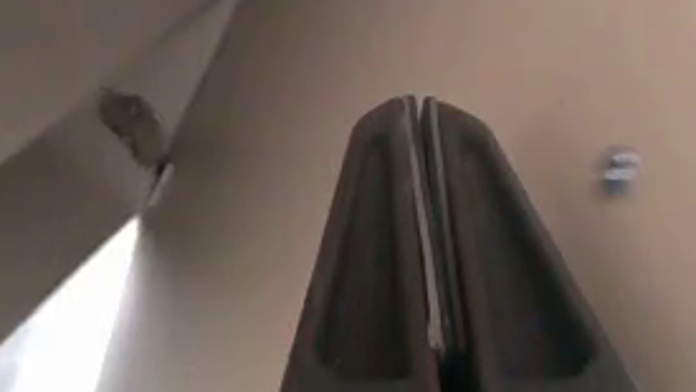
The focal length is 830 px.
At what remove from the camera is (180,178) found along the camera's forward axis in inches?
23.58

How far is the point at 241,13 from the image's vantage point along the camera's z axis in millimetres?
518

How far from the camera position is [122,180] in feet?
2.223

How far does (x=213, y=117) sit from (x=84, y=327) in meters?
0.297

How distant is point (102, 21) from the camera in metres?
0.433

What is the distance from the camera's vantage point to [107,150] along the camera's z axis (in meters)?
0.661

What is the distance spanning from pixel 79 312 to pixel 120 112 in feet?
0.667

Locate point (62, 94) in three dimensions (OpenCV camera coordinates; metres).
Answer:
(-0.137, -0.049, 0.394)

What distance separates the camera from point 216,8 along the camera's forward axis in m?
0.536

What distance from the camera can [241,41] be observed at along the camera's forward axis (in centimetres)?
51.2

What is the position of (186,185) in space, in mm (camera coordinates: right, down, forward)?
(-113, -8, 580)

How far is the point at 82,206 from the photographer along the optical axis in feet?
2.299

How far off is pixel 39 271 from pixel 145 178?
110 millimetres

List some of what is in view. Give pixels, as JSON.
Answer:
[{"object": "small screw", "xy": [621, 170]}]
